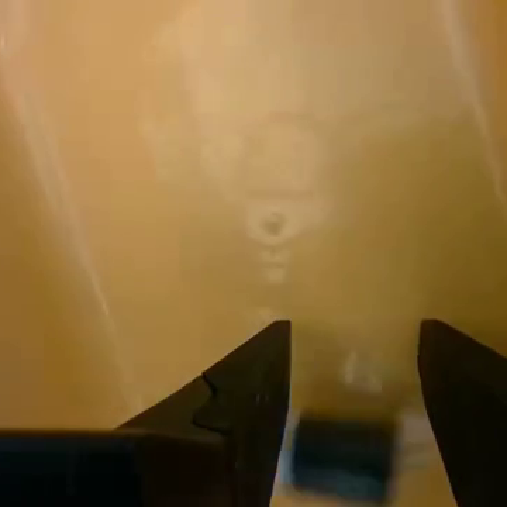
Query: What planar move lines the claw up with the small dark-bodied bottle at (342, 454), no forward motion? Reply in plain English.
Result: Jog 0.004 m left and 0.029 m down.
